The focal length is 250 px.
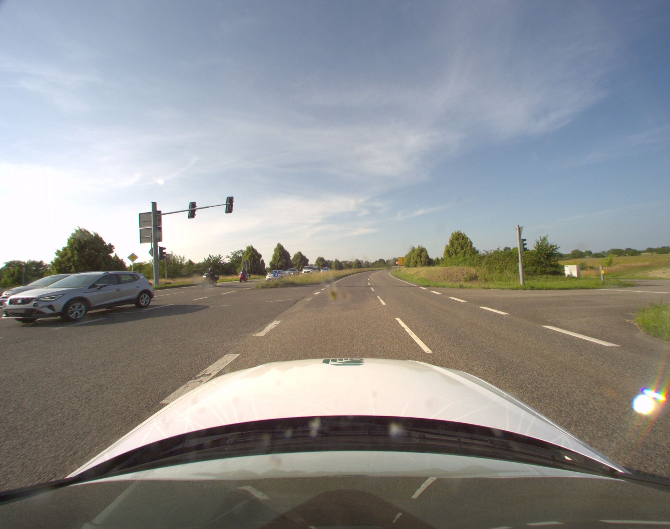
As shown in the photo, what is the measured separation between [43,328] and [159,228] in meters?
17.2

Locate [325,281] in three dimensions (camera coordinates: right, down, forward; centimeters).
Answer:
(-142, 184, 2564)

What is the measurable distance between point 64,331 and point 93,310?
82.2 inches

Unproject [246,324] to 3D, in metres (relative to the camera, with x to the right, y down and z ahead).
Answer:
(-2.58, 1.68, 6.93)

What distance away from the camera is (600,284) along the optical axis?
1585cm

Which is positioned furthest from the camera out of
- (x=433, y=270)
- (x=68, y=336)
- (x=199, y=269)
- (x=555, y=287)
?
(x=199, y=269)

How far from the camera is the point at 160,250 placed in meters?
21.5

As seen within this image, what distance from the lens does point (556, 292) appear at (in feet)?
43.8

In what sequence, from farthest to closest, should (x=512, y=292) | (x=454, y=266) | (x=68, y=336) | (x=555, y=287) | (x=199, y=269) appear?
(x=199, y=269) > (x=454, y=266) > (x=555, y=287) > (x=512, y=292) > (x=68, y=336)

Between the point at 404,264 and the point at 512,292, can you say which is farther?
the point at 404,264

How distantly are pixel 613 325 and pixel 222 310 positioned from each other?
11.7 m

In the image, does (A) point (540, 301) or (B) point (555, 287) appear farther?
(B) point (555, 287)

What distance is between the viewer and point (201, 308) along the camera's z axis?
10.0 meters

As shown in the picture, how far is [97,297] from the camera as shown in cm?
866

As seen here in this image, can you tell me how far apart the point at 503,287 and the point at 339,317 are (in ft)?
45.1

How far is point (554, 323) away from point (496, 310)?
2.03 meters

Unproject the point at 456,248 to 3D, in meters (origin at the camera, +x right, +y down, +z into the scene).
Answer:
(16.98, -2.06, 36.38)

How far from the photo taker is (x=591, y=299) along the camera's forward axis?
10.5m

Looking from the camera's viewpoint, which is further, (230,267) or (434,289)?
(230,267)

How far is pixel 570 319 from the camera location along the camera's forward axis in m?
7.08

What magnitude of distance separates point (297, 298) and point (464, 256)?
22862mm

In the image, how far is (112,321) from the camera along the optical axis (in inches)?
307

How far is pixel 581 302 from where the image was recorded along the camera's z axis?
9860mm
